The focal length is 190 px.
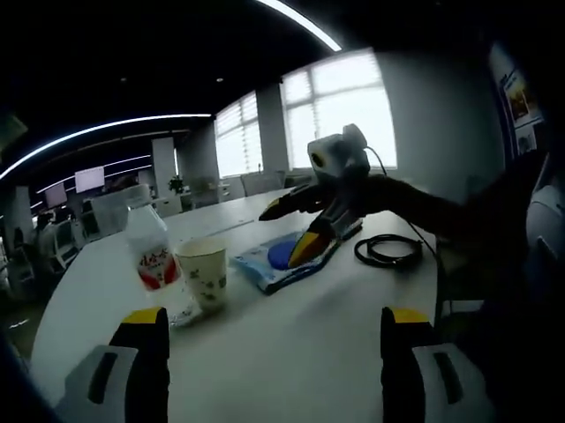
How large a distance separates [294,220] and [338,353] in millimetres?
486

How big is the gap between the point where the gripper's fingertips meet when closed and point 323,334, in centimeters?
10.1

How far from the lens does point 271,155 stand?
3.232 m

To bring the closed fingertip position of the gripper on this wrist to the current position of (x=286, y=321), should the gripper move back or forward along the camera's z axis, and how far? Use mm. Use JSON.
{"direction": "forward", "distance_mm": 80}

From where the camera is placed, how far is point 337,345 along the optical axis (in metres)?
0.158

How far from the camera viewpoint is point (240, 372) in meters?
0.135

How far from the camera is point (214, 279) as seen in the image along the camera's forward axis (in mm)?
219

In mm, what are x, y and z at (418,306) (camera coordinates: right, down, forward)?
(180, 107, 178)

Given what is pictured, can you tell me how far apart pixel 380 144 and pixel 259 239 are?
2.270 metres

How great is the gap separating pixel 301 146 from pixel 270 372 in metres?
3.058

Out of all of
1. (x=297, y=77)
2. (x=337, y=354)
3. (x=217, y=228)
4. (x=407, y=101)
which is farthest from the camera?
(x=297, y=77)

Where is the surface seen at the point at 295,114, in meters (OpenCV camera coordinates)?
(0.246, -1.803, 2.695)

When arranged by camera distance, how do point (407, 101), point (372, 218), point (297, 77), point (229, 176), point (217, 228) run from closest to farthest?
1. point (372, 218)
2. point (217, 228)
3. point (407, 101)
4. point (297, 77)
5. point (229, 176)

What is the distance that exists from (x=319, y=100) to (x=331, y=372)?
302.5 cm

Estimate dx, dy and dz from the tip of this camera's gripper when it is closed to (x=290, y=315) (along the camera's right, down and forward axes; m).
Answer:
(0.015, 0.063, 0.090)

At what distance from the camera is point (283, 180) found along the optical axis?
2.371m

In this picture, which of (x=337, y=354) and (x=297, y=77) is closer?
(x=337, y=354)

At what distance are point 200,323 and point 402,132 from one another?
8.167 feet

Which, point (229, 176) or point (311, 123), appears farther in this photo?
point (229, 176)

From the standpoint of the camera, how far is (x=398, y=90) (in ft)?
4.926

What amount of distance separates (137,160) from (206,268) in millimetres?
6239

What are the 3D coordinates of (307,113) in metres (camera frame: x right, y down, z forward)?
(0.428, -1.732, 2.546)

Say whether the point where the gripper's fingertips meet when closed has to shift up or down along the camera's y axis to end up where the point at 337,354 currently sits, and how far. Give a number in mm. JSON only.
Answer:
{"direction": "down", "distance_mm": 79}

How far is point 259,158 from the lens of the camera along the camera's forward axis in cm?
350.1

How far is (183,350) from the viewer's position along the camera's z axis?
15.6cm

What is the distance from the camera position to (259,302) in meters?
0.243

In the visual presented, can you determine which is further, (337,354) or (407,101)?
(407,101)
